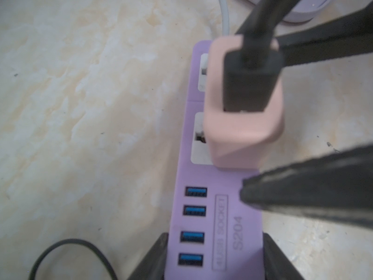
The lateral offset of the power strip at (222, 218) from the gripper fingertips is 8 mm right.
To bring the jaws onto the power strip at (222, 218) vertically in the wrist view, the gripper should travel 24 mm up.
The estimated depth of the power strip at (222, 218) from the camera is 75 mm.
